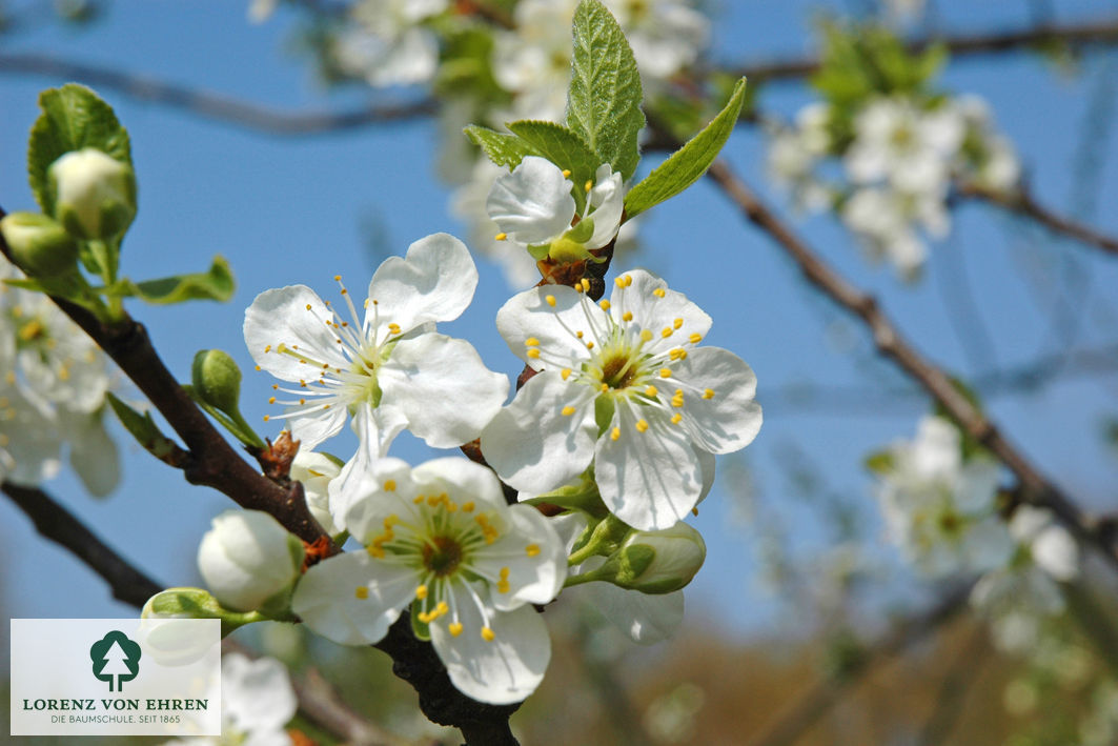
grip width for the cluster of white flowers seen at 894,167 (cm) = 6.3
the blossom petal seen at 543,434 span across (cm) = 1.1
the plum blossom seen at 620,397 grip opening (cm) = 2.4
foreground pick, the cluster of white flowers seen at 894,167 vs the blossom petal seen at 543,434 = blossom petal
